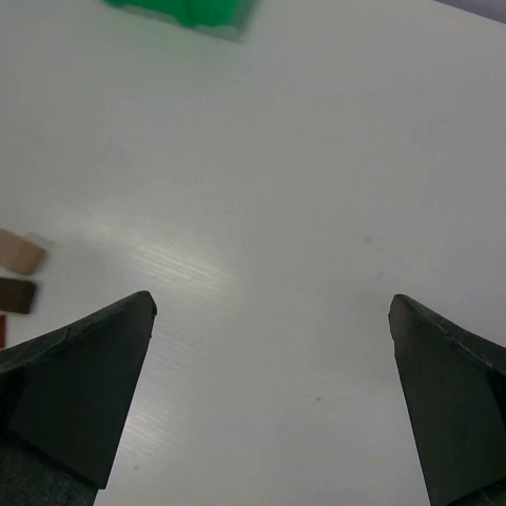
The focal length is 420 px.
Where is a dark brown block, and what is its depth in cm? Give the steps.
Location: (15, 294)
Endpoints: (9, 311), (17, 279)
Size in the image = √((17 − 9)² + (311 − 279)²) = 33 px
True size ≈ 2.9 cm
Distance = focal length × true size / size in the image = 420 × 2.9 / 33 = 36.9 cm
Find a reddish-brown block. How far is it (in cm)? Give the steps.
Location: (13, 252)
Endpoints: (7, 268), (21, 237)
Size in the image = √((21 − 7)² + (268 − 237)²) = 34 px
True size ≈ 3.0 cm
Distance = focal length × true size / size in the image = 420 × 3.0 / 34 = 37.1 cm
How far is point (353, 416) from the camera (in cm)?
35.0
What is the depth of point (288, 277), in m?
0.382
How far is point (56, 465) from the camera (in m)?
0.089
